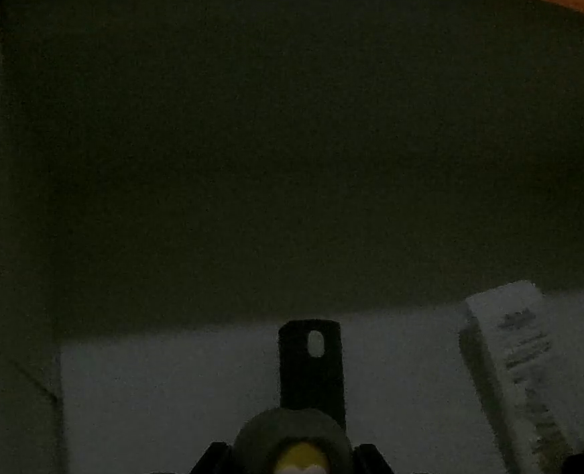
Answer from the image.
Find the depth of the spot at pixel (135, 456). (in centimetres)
19.4cm
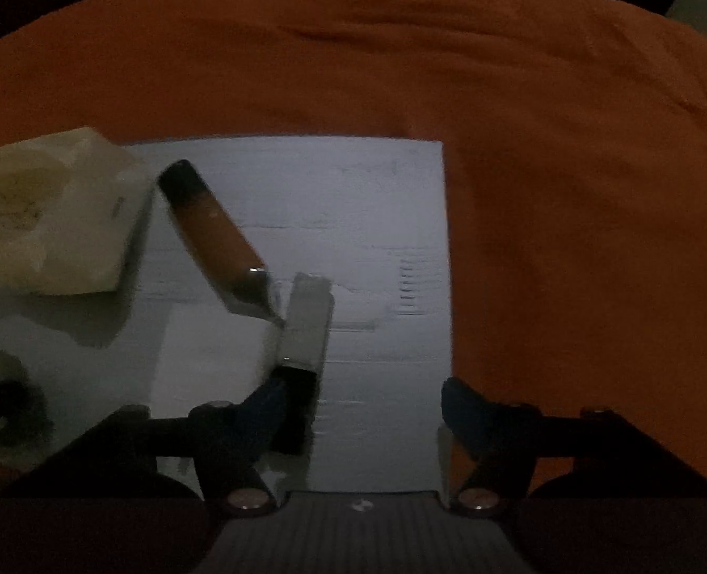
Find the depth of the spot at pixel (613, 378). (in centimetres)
22.1cm
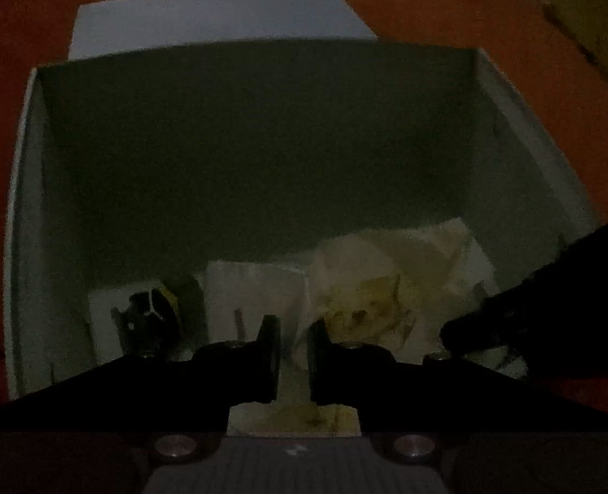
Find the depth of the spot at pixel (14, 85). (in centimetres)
34.2cm
